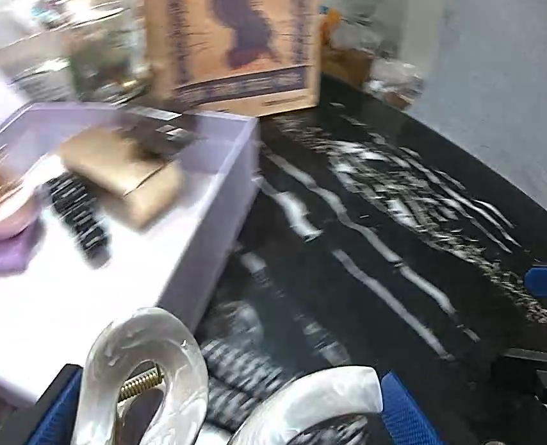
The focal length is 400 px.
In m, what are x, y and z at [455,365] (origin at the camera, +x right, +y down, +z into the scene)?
(0.111, 0.082, 0.207)

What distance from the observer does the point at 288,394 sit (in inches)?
4.03

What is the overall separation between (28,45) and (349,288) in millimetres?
390

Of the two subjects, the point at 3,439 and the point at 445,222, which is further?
the point at 445,222

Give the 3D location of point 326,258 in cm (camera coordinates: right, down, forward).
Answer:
(3.6, 2.3, 26.2)

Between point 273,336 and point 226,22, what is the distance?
25.6 centimetres

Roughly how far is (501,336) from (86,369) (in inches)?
9.51

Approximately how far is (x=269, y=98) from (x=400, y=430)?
335 millimetres

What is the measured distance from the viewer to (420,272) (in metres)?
0.256

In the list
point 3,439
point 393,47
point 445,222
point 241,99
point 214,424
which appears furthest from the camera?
point 393,47

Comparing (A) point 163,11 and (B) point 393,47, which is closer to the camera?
(A) point 163,11

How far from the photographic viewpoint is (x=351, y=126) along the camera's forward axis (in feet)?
1.260

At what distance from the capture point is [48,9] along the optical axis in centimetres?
39.7

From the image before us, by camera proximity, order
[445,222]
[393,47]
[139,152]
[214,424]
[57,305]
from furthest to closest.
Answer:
[393,47] → [445,222] → [139,152] → [57,305] → [214,424]

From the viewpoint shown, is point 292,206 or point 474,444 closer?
point 474,444

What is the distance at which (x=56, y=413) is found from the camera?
7.5 centimetres

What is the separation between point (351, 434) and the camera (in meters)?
0.178

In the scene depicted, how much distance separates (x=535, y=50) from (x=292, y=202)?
725 mm

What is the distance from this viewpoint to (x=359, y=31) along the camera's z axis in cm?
177.8

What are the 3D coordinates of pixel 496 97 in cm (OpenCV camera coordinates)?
(48.0, -27.3, 71.5)

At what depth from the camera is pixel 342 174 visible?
326 mm

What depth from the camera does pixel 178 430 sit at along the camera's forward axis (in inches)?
3.49

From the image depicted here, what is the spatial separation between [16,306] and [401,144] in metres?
0.356
